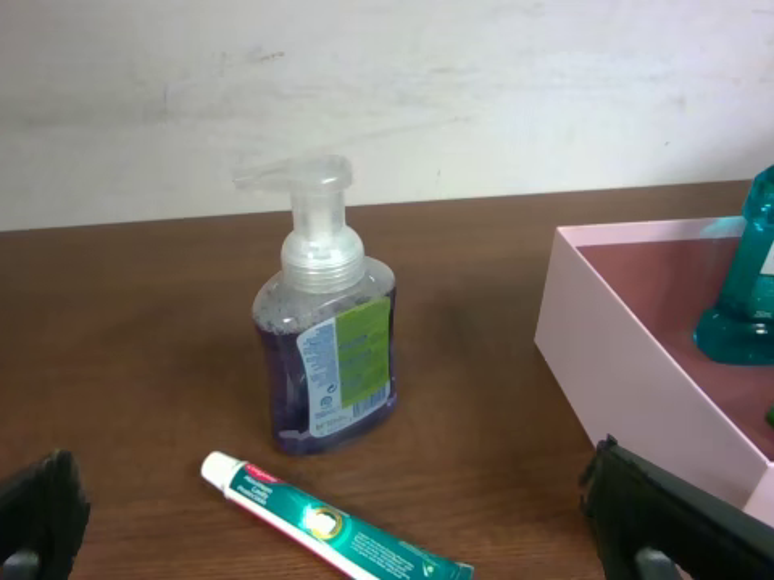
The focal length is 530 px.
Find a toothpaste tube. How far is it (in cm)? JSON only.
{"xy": [355, 546], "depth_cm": 24.1}
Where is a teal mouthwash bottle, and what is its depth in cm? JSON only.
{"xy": [766, 324], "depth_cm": 32.8}
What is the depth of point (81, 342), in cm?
41.4
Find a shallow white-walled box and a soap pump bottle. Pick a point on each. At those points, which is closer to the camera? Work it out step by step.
Shallow white-walled box: at (637, 273), depth ≈ 34.8 cm
Soap pump bottle: at (326, 300), depth ≈ 25.6 cm
Depths: 25.6 < 34.8
Closer: soap pump bottle
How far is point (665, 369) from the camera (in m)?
0.23
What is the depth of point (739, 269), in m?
0.33
